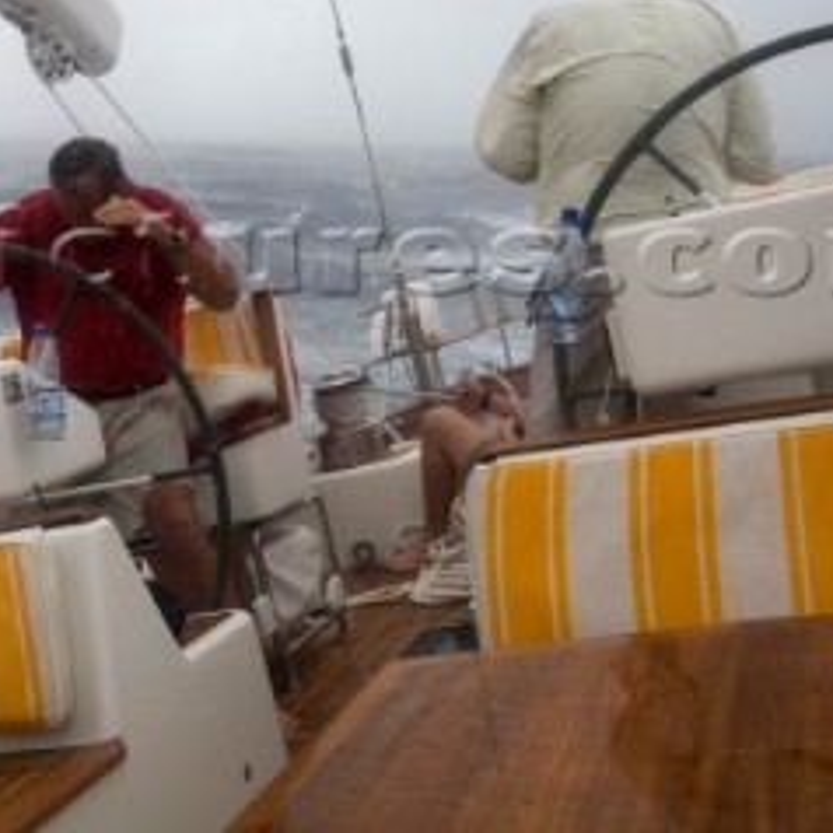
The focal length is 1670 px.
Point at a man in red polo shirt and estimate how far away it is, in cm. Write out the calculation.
Location: (106, 334)
Edge pixels: (57, 152), (201, 607)
Apparent span = sqrt((201 - 57)**2 + (607 - 152)**2) = 477 px
Physical span ~ 118.8 cm
Depth = focal length * physical span / apparent span = 1670 * 118.8 / 477 = 415.9 cm
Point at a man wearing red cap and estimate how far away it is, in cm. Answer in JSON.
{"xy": [607, 106], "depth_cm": 369.6}
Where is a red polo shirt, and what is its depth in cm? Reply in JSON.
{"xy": [89, 313], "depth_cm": 419.4}
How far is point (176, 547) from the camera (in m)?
3.91
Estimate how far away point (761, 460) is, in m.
2.52
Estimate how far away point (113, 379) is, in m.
4.17
